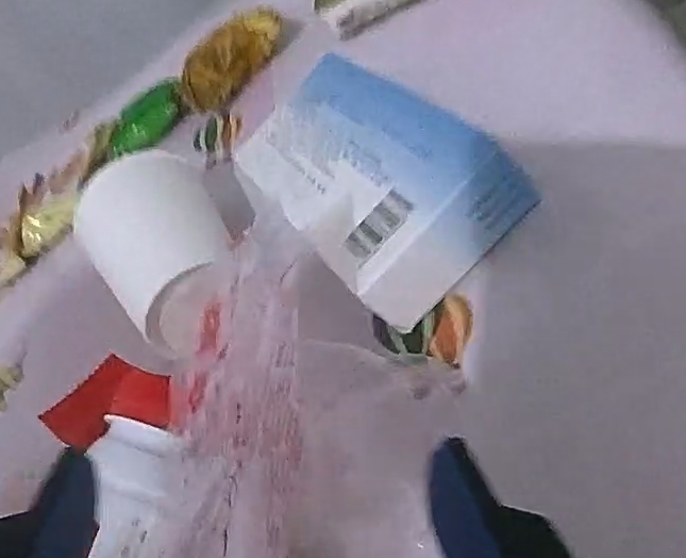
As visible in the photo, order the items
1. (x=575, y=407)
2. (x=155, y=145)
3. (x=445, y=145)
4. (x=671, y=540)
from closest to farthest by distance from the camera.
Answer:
(x=671, y=540), (x=575, y=407), (x=445, y=145), (x=155, y=145)

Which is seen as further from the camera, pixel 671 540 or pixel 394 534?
pixel 394 534

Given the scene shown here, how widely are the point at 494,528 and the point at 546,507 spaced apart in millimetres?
99

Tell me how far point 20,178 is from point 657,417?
0.613 metres

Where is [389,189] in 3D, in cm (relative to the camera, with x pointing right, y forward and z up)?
(1.7, 23.1, 3.2)

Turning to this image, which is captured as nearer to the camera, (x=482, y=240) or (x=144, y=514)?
(x=144, y=514)

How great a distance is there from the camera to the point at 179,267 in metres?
0.265

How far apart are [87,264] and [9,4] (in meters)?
0.791

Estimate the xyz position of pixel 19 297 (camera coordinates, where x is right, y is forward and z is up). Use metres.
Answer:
(-0.244, 0.452, -0.013)

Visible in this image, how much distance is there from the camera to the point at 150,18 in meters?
1.009

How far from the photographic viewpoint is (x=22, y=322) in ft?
1.407

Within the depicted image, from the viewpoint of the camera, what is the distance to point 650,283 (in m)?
0.190

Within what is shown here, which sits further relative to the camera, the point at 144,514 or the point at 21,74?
the point at 21,74

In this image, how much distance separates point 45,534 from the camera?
0.084 metres

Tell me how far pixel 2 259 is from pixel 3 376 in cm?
11.8

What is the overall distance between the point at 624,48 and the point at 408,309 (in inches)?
5.67

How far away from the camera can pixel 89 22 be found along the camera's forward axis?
0.991 metres

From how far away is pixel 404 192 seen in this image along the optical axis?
226 millimetres

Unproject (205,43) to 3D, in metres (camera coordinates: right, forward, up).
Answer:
(-0.086, 0.398, 0.154)

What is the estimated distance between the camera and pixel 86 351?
1.169ft

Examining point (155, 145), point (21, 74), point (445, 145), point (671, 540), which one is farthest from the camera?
point (21, 74)

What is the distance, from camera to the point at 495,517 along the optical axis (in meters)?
0.091

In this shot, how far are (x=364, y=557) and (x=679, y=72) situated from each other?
0.703 feet
